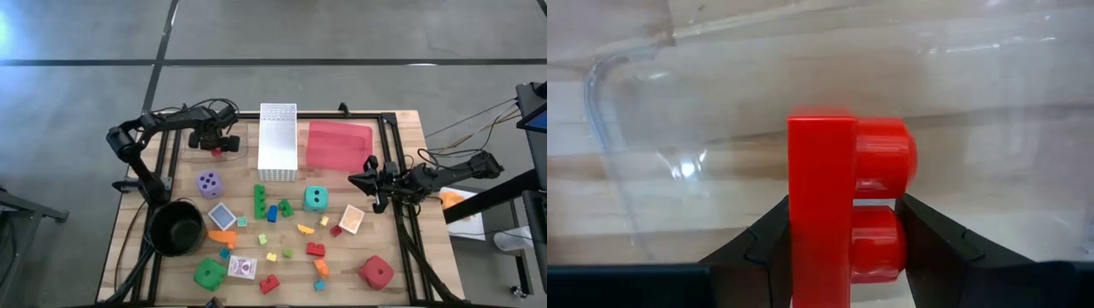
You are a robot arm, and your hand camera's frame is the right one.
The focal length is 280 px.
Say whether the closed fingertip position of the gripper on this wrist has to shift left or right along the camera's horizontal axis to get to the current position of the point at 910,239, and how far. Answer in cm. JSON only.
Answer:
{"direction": "right", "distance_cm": 1.8}

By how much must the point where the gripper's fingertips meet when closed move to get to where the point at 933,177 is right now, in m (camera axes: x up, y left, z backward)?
(0.009, -0.042, -0.019)

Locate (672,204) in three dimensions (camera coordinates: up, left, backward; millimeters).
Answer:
(-24, 76, -139)

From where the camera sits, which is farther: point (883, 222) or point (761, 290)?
point (883, 222)

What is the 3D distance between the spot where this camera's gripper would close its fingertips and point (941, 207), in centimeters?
5.3

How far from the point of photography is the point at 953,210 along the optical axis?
0.13m

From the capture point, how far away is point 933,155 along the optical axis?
0.413ft

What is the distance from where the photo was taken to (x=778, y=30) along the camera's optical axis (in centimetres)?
11.4

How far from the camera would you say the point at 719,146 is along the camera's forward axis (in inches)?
5.10

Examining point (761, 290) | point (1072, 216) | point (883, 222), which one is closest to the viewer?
point (761, 290)

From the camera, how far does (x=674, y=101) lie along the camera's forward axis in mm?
125

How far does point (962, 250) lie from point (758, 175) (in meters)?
0.10

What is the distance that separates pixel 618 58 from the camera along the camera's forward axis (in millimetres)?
121

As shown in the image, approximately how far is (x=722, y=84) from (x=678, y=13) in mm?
33

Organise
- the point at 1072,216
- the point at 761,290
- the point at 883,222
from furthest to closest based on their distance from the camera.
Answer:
the point at 1072,216 > the point at 883,222 > the point at 761,290

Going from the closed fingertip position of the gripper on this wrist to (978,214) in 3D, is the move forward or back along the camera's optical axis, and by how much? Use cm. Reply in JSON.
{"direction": "forward", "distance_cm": 2.3}

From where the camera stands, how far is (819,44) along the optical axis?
0.377 feet

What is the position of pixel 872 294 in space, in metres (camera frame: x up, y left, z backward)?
(-0.075, -0.027, -0.149)

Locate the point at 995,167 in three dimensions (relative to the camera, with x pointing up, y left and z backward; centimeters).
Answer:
(-0.5, -7.9, -12.6)

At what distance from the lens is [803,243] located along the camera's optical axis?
0.265ft

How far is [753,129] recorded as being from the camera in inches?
4.97

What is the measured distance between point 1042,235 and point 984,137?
0.200ft

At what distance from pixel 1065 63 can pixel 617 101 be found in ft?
0.64

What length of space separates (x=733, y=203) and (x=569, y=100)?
89mm

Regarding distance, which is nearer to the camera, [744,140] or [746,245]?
[746,245]

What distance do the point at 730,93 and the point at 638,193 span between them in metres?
0.07
